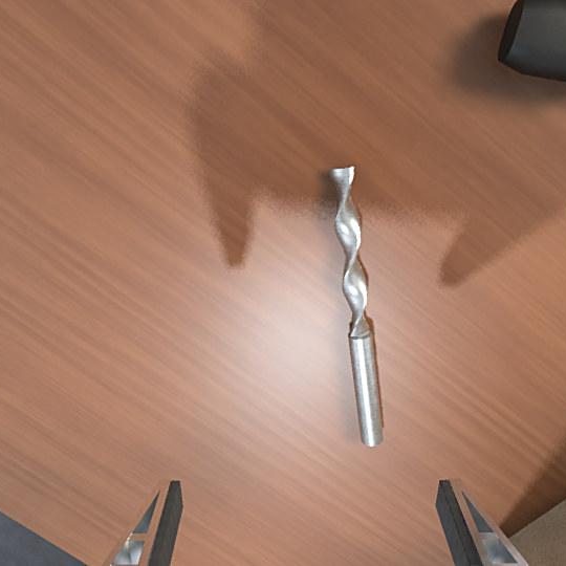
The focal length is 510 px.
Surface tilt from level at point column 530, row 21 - 15 deg
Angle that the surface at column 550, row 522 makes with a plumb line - 0 deg
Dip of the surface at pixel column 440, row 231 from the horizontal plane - 0 deg
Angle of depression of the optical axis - 67 deg
